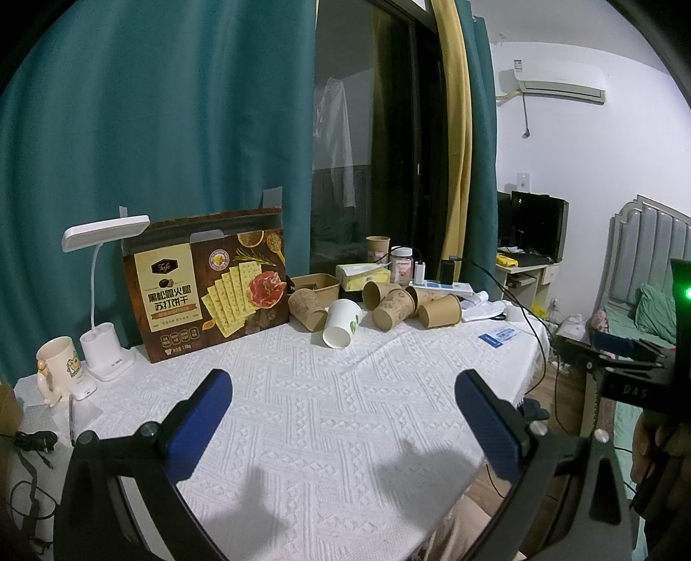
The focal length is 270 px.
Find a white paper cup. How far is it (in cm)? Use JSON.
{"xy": [344, 318], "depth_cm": 50.4}
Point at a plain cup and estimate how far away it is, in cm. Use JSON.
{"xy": [440, 312], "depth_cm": 55.2}
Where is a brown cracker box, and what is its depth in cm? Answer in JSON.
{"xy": [205, 279], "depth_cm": 45.6}
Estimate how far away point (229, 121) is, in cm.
48.7
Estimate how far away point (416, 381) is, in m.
0.408
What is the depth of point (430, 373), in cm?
42.7
